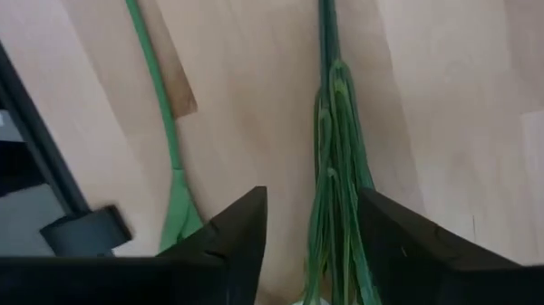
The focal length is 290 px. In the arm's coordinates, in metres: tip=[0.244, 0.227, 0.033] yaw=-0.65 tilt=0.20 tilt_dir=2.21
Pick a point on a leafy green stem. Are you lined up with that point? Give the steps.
Leafy green stem: pixel (335, 155)
Going straight down, the gripper lands at: (321, 168)
Gap right in the image ≈ 0.007 m
Gap up in the image ≈ 0.006 m
Image right, in the arm's axes = (cos(yaw), sin(yaw)) = (cos(-0.65), sin(-0.65)) = (0.796, -0.605)
Image up, in the arm's axes = (-sin(yaw), cos(yaw)) = (0.605, 0.796)
Move = gap right × image right + gap up × image up = 0.007 × (0.796, -0.605) + 0.006 × (0.605, 0.796) = (0.009, 0.001) m
Goal = tip + move = (0.244, 0.227) + (0.009, 0.001) = (0.253, 0.228) m
Distance to move = √(0.009² + 0.001²) = 0.009 m
Lined up (within 0.02 m)? 0.009 < 0.02, so yes
